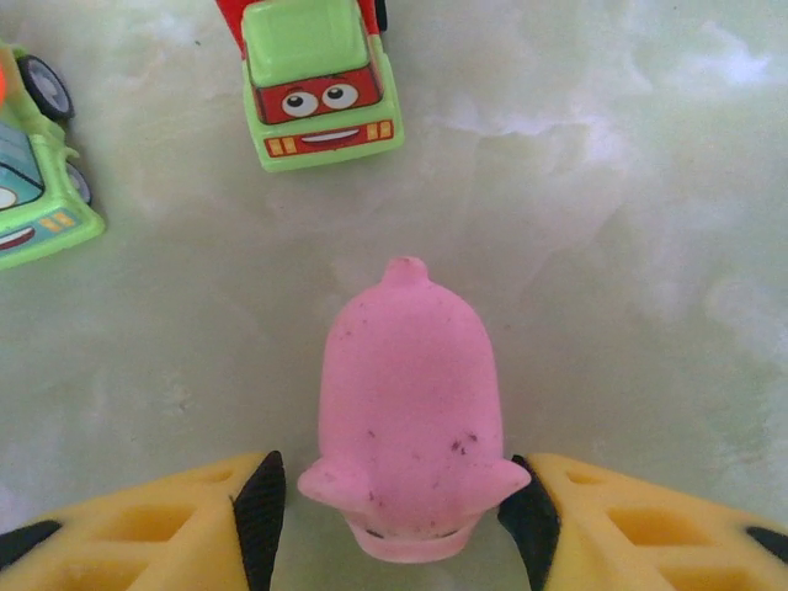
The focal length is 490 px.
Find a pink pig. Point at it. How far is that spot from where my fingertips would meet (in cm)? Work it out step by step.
Where the fingertips would meet: at (399, 446), depth: about 9.5 cm
Pink pig: at (411, 467), depth: about 7.4 cm
Ahead = object depth - fingertip depth = 7.4 - 9.5 = -2.1 cm
Right of the fingertips: about 0.2 cm
Down from the fingertips: about -0.3 cm
Distance = sqrt(ahead^2 + right^2 + down^2) = sqrt((-2.1)^2 + 0.2^2 + (-0.3)^2) = 2.1 cm
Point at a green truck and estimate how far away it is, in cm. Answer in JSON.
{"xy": [321, 104], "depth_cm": 8.7}
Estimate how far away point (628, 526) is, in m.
0.071
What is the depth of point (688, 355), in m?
0.097
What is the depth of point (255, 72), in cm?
8.0
